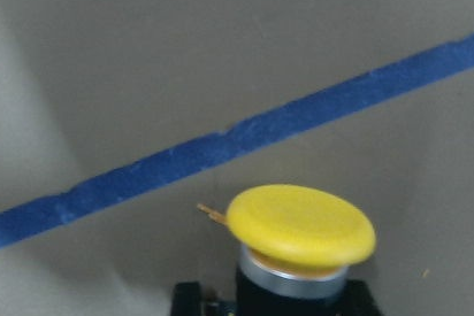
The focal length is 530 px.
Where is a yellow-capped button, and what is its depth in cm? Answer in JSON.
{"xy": [302, 226], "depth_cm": 14.0}
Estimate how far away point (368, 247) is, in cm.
14.3
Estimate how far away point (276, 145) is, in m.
0.17
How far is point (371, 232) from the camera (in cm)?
14.5
